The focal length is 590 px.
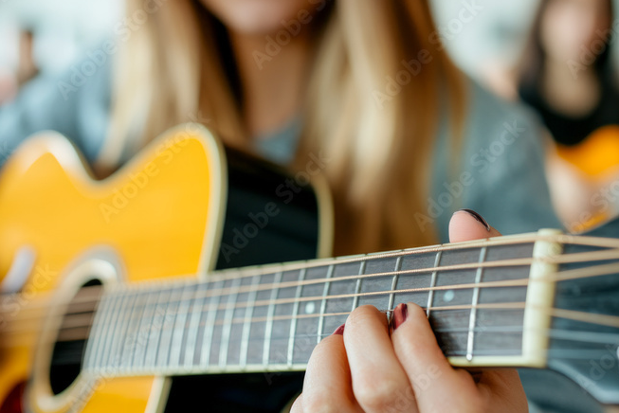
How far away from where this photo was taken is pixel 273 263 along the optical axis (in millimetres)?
605

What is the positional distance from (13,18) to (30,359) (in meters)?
3.29

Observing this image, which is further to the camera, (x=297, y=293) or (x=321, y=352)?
(x=297, y=293)

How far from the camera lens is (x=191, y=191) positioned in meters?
0.64

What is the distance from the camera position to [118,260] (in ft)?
2.28

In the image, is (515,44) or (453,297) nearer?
(453,297)

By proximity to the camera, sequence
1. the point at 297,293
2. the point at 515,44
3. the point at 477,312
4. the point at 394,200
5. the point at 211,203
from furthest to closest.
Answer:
the point at 515,44 → the point at 394,200 → the point at 211,203 → the point at 297,293 → the point at 477,312

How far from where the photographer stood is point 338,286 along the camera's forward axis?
0.41 m

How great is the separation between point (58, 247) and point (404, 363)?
0.60 meters

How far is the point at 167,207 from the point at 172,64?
1.25 ft

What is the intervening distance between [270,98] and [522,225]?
1.42ft

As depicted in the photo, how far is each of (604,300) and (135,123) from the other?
2.75ft

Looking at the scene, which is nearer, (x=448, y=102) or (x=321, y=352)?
(x=321, y=352)

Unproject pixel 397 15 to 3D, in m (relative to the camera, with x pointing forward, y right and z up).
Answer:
(0.85, 0.13, 0.28)

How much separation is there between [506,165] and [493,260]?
510 mm

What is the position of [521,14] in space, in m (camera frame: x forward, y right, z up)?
(2.56, 0.95, 0.86)

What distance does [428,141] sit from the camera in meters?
0.82

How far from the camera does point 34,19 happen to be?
3.44m

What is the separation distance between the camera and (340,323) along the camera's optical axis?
1.31 ft

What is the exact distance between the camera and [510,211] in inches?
30.2

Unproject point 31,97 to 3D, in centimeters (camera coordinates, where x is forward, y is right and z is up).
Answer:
(120, -54, 21)

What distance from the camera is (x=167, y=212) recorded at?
0.66 m

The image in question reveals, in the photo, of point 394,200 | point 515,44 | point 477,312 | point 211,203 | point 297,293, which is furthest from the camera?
point 515,44
